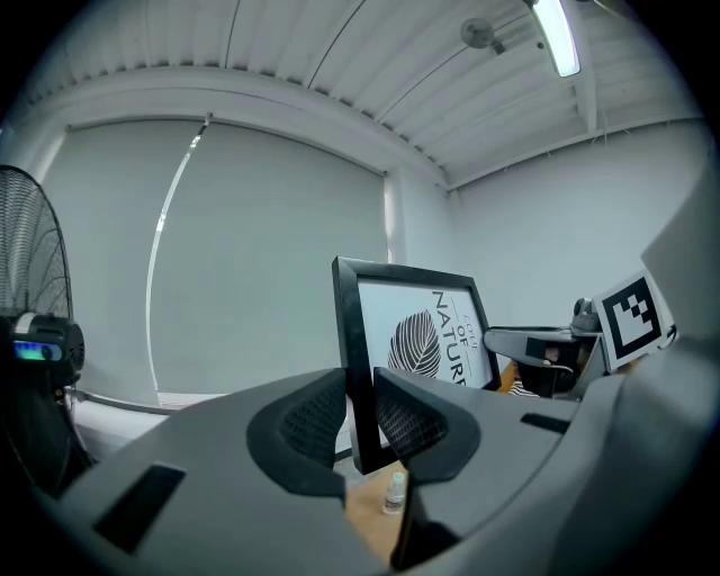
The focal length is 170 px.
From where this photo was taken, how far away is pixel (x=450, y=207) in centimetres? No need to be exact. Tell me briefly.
The camera is separated from pixel (x=450, y=207) by 222 centimeters.
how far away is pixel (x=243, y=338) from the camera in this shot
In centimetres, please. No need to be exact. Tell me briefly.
The estimated depth of pixel (x=243, y=338) from the camera is 107 centimeters.
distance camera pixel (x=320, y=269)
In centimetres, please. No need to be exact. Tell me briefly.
From where the picture was taken, pixel (x=320, y=269) is about 138 centimeters away.
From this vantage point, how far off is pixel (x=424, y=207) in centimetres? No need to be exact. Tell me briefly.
The camera sees pixel (x=424, y=207) at a depth of 184 centimeters.
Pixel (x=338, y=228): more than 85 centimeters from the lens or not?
yes
